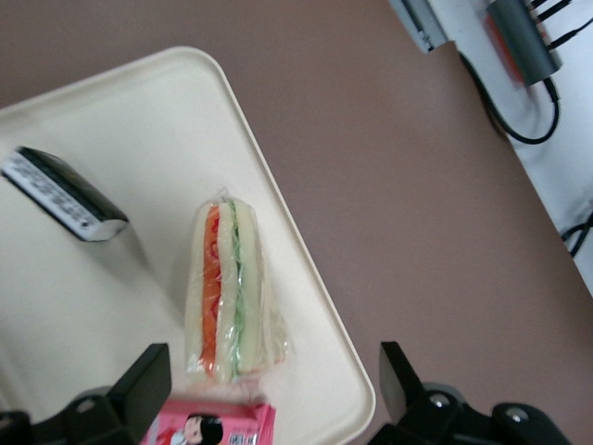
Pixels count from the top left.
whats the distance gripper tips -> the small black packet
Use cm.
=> 19.2
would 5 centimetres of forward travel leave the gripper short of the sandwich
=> yes
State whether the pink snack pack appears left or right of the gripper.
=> left
